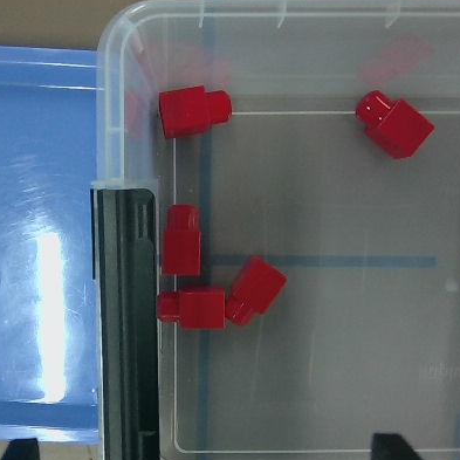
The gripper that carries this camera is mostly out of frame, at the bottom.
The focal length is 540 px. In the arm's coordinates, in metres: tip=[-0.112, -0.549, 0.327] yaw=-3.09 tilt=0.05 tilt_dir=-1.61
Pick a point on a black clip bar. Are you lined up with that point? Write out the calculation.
Black clip bar: pixel (128, 334)
Spot straight below the gripper: (176, 300)
Offset right in the image ≈ -0.031 m
Offset up in the image ≈ 0.004 m
Image right, in the arm's axes = (cos(yaw), sin(yaw)) = (cos(-3.09), sin(-3.09)) = (-0.999, -0.052)
Image up, in the arm's axes = (-sin(yaw), cos(yaw)) = (0.052, -0.999)
Move = offset right × image right + offset up × image up = -0.031 × (-0.999, -0.052) + 0.004 × (0.052, -0.999) = (0.031, -0.002) m
New position = tip + move = (-0.112, -0.549) + (0.031, -0.002) = (-0.081, -0.551) m
Length of the move = √(0.031² + (-0.002)²) = 0.031 m
Lined up (within 0.02 m)? 0.031 ≥ 0.02, so no
